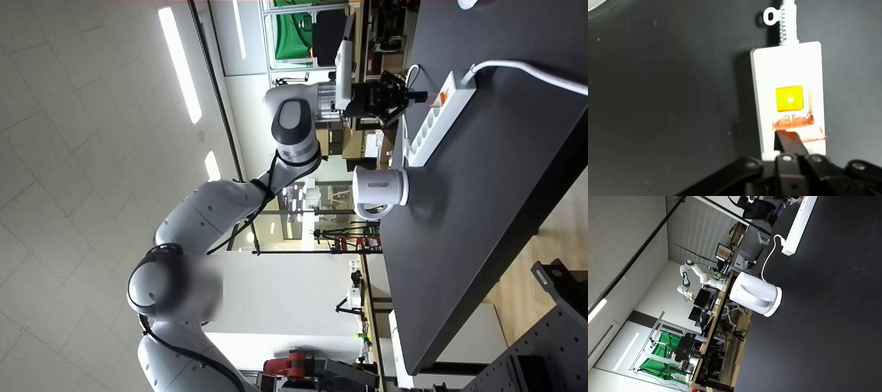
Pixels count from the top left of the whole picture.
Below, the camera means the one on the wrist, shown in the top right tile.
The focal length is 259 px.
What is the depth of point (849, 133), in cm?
24.6
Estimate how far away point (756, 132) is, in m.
0.239
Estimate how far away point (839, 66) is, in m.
0.230
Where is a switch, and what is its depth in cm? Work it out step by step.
Location: (789, 100)
Endpoints: (776, 99), (803, 97)
Size in the image = sqrt((803 - 776)^2 + (99 - 97)^2) = 27 px
True size ≈ 2.0 cm
Distance = focal length * true size / size in the image = 259 * 2.0 / 27 = 19.2 cm
